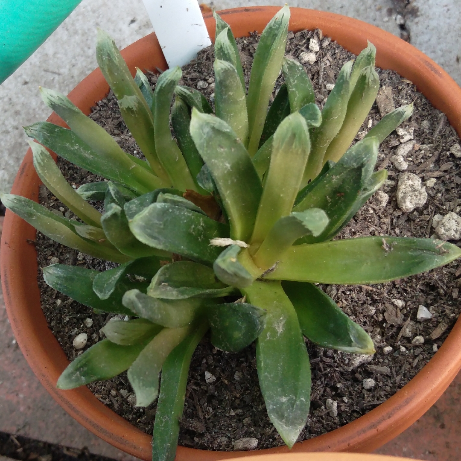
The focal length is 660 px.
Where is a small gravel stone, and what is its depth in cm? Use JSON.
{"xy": [410, 192], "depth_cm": 27.2}
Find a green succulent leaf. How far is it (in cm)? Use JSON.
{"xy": [281, 360], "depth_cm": 20.6}
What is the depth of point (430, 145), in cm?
28.5
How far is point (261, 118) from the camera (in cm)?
24.9
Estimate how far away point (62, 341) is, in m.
0.27
